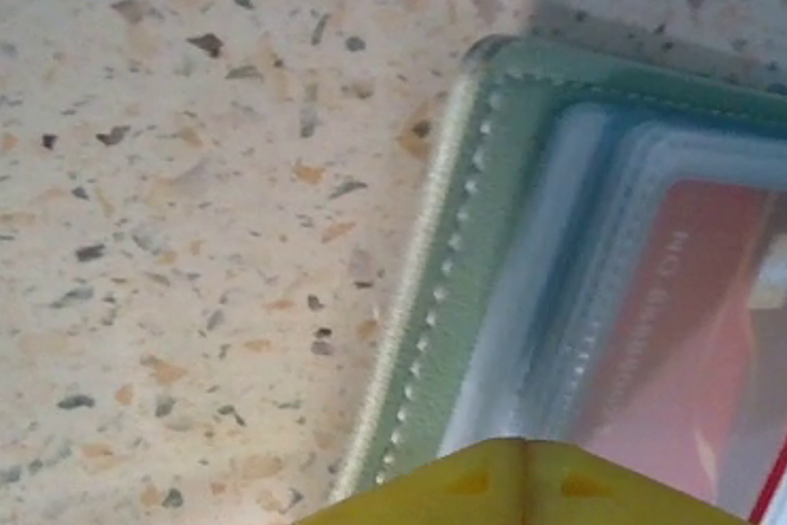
Input: In the camera's picture, would you move the gripper up or down to point at the green-edged wallet at (471, 207)?
Output: up
